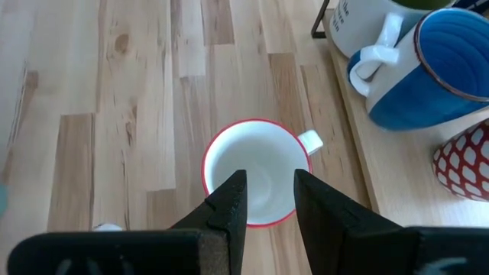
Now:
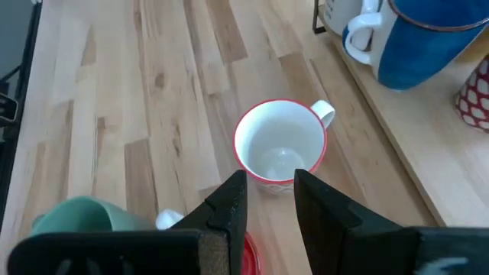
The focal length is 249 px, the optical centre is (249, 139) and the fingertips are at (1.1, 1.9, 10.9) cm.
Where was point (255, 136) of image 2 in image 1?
[229, 148]
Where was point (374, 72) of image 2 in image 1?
[367, 105]
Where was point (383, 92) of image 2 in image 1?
[370, 127]
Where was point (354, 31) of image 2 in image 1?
[365, 61]
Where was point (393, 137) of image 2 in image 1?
[369, 177]
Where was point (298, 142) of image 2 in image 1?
[273, 165]
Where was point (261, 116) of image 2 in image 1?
[244, 131]
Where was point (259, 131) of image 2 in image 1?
[236, 144]
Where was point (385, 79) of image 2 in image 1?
[376, 115]
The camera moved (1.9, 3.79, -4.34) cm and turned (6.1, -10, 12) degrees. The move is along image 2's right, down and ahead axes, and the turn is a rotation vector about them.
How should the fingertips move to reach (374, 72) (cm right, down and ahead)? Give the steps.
In image 1: (367, 105)
Lens distortion: small
With the camera's turn undone = (367, 105) rotated by (-6.1, 10, -12) degrees = (415, 99)
Shift in x = 415 - 374 = 41 px
Pixels from centre = 415 - 249 = 166 px
Depth = (focal length * move right - pixels from centre * move ahead) / shift = (249 * 1.9 - 166 * (-4.34)) / 41 = (473.1 - (-720.44)) / 41 = 1193.54 / 41 = 29.1 cm
Right of the camera = (x - centre x) * depth / focal length = (374 - 249) * 29.1 / 249 = 14.6 cm
Down from the camera = (y - centre y) * depth / focal length = (72 - 139) * 29.1 / 249 = -7.8 cm
Offset = (right, down, depth) - fingertips = (14.6, -7.8, 29.1) - (1.1, 1.9, 10.9) = (13.5, -9.7, 18.2) cm
Between the fingers? no
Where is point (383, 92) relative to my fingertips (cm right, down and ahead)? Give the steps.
In image 1: (370, 127)
Lens distortion: small
With the camera's turn undone = (370, 127) rotated by (-6.1, 10, -12) degrees = (425, 121)
Shift in x = 425 - 383 = 42 px
Pixels from centre = 425 - 249 = 176 px
Depth = (focal length * move right - pixels from centre * move ahead) / shift = (249 * 1.9 - 176 * (-4.34)) / 42 = (473.1 - (-763.84)) / 42 = 1236.94 / 42 = 29.5 cm
Right of the camera: about 16.1 cm
Down from the camera: about -5.5 cm
Offset = (right, down, depth) - fingertips = (16.1, -5.5, 29.5) - (1.1, 1.9, 10.9) = (15.0, -7.4, 18.6) cm
Between the fingers? no
